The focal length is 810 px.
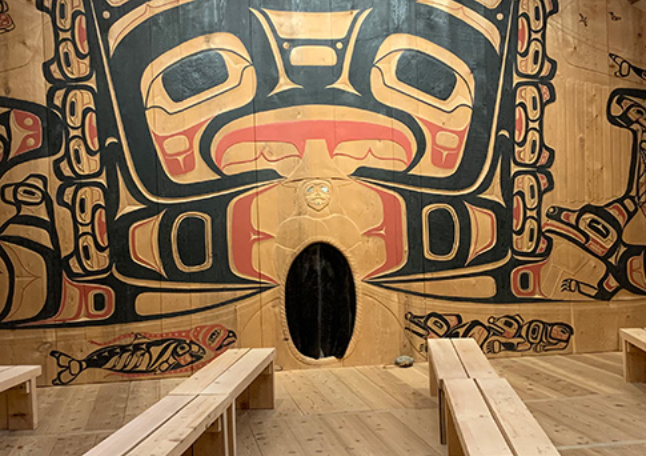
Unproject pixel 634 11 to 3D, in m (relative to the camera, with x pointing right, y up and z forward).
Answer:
(2.65, 1.84, 6.88)

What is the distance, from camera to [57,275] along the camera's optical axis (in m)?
6.08

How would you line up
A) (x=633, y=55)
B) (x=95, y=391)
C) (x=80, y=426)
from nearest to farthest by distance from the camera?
1. (x=80, y=426)
2. (x=95, y=391)
3. (x=633, y=55)

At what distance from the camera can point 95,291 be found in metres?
6.13

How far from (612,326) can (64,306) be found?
4.44 metres

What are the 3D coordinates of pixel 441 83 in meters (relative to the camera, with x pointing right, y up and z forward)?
(0.97, 1.19, 6.64)

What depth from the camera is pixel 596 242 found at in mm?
6790

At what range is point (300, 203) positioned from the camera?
21.1 ft

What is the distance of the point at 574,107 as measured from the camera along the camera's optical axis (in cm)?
680

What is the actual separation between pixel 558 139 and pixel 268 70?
8.14 ft

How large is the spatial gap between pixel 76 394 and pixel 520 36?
178 inches

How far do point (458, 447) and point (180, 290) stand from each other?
9.74 feet

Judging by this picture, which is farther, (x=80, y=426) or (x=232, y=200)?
(x=232, y=200)

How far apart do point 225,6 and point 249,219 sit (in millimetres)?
1718

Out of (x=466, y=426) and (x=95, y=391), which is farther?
(x=95, y=391)

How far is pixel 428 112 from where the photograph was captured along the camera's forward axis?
6599 millimetres

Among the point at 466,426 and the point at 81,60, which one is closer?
the point at 466,426

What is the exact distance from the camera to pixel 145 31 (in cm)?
630

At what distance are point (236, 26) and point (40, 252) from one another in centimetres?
233

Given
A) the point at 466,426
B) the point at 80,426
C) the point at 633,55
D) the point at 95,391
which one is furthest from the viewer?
the point at 633,55

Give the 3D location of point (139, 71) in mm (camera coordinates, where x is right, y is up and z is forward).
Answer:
(-1434, 1221, 6262)

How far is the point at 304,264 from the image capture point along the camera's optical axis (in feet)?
21.2

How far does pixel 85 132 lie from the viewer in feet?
20.2
